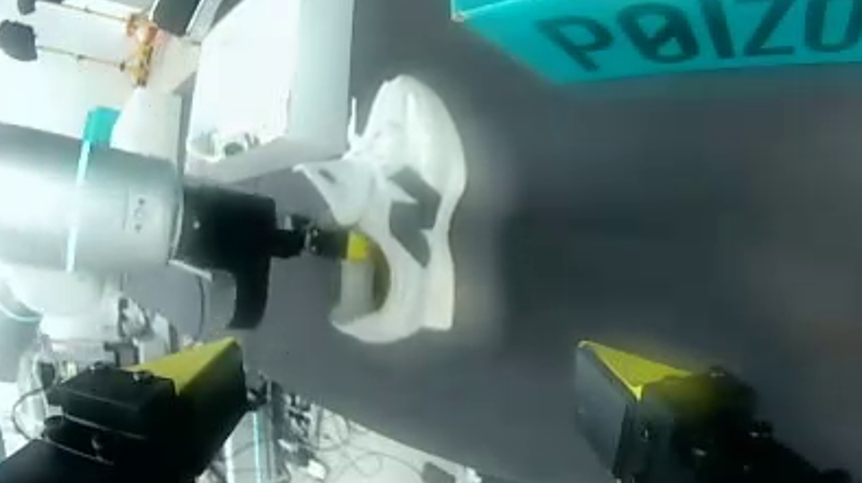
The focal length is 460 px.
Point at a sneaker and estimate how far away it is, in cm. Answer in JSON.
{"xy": [397, 186], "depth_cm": 46.1}
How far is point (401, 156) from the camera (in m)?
0.471
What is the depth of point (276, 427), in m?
1.917
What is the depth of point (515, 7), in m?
0.286
